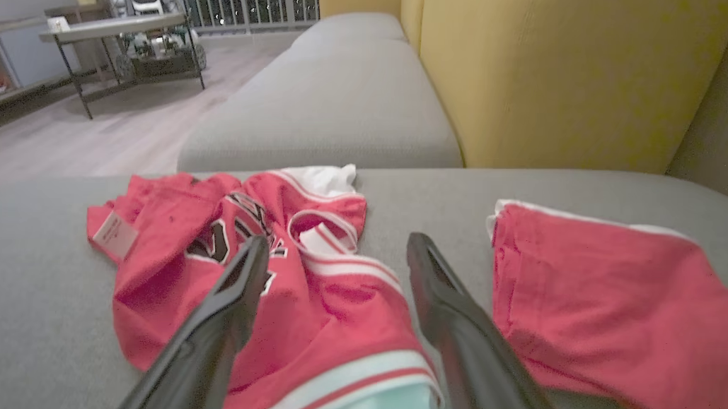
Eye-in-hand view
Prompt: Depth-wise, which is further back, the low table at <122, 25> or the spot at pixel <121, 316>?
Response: the low table at <122, 25>

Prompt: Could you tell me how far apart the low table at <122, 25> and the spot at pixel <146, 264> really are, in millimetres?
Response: 1956 mm

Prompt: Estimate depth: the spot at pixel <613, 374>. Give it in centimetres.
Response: 20.6 cm

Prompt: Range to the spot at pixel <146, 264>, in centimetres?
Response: 24.5 cm

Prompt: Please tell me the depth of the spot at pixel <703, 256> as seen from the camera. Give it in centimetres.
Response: 27.6 cm

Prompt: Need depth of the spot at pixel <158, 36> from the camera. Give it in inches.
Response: 91.9 in

